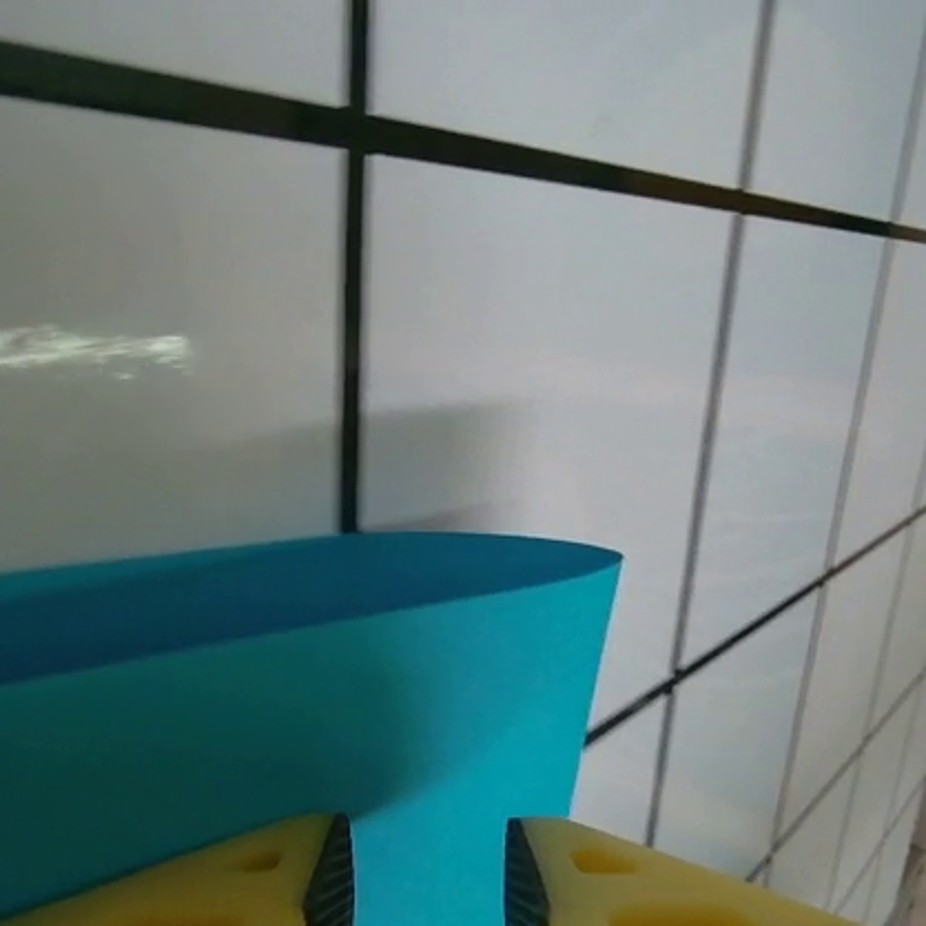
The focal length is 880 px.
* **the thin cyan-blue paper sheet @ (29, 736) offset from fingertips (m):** 0.03 left, 0.03 up, 0.01 back
